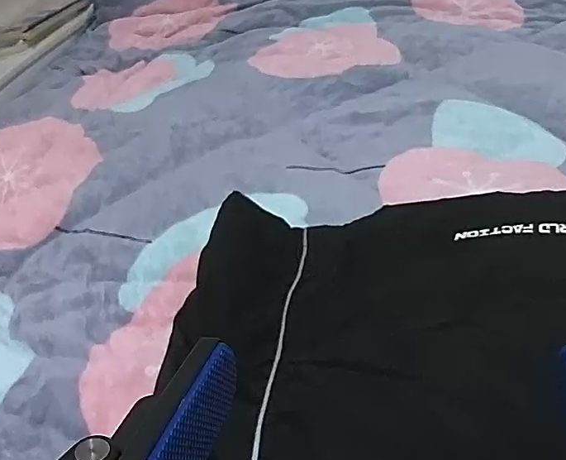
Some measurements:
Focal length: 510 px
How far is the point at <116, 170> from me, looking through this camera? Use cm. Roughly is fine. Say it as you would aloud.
sixty-one centimetres
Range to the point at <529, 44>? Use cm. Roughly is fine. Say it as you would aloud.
seventy-three centimetres
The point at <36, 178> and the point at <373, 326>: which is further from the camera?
the point at <36, 178>
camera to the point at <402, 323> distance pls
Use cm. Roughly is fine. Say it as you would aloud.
twenty-eight centimetres
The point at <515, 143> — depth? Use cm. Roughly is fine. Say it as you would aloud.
fifty-four centimetres
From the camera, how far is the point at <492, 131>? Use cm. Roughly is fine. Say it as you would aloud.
fifty-six centimetres
